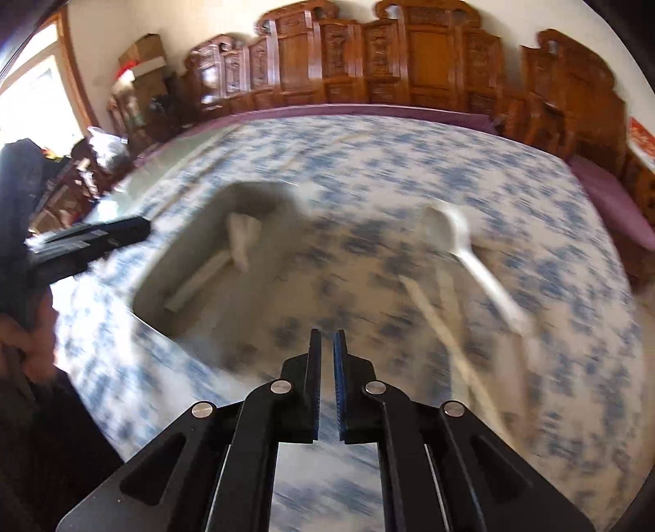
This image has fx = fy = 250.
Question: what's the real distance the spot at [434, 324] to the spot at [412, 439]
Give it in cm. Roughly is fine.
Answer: 17cm

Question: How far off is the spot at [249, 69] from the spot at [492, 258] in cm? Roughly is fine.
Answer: 166cm

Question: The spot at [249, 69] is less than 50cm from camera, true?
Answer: No

